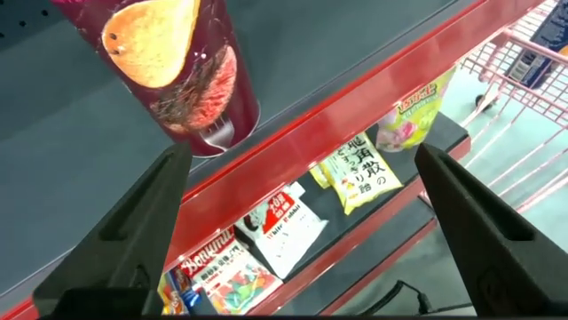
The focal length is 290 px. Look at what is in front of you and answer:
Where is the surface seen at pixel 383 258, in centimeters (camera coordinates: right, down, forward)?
(31.7, 29.0, 91.5)

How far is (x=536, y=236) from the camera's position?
0.261 feet

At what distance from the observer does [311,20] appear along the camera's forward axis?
0.24 m

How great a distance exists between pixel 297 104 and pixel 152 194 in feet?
0.41

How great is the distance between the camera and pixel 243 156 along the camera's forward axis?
185 mm

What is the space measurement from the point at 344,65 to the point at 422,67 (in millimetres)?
69

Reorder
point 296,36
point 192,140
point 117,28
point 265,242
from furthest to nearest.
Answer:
1. point 265,242
2. point 296,36
3. point 192,140
4. point 117,28

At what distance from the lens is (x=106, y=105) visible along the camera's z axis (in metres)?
0.24

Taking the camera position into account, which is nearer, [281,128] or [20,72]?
[281,128]

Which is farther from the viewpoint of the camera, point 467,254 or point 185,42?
point 185,42

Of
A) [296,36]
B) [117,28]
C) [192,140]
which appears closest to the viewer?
[117,28]

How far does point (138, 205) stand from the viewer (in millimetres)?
91

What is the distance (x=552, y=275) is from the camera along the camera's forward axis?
0.227ft

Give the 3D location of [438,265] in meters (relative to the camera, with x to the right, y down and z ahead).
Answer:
(0.511, 0.326, 0.954)

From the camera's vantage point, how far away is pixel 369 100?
0.22 m

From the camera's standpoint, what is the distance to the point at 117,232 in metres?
0.08

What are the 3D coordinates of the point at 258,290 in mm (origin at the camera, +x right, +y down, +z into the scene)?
(-44, 224, 527)

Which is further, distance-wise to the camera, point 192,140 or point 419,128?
point 419,128

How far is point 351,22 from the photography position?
234 mm

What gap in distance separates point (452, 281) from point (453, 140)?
54.2 centimetres

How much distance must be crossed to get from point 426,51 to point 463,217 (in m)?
0.17

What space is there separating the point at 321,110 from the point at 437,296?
0.96 m

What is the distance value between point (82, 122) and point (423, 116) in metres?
0.57
